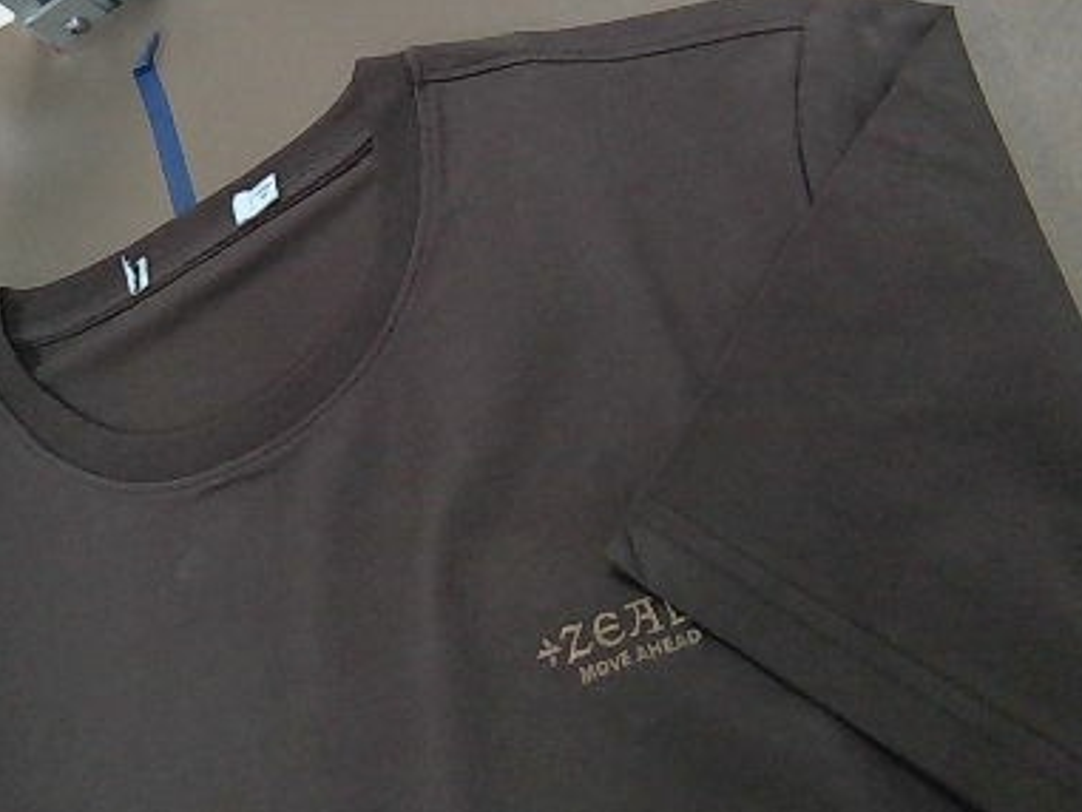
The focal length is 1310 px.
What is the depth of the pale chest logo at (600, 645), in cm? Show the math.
Real span ≈ 4.1 cm
Endpoints: (547, 665), (683, 615)
Apparent span = √((683 - 547)² + (665 - 615)²) = 145 px
Distance from the camera = focal length × real span / apparent span = 1310 × 4.1 / 145 = 37.0 cm
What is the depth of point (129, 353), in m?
0.480
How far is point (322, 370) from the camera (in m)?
0.437
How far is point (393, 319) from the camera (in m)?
0.429
